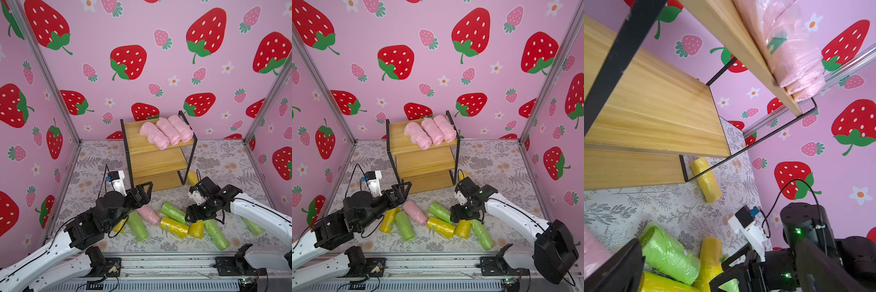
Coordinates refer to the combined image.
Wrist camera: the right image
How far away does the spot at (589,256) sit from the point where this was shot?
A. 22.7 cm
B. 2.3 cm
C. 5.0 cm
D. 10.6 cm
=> A.
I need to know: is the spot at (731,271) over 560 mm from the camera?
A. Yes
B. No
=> B.
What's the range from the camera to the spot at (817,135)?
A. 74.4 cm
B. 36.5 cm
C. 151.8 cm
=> A.
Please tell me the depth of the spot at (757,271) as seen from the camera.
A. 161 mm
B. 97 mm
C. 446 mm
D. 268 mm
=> D.
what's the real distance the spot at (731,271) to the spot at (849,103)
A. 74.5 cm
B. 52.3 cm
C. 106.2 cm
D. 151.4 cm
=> A.
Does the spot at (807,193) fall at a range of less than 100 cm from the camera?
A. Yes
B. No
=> A.
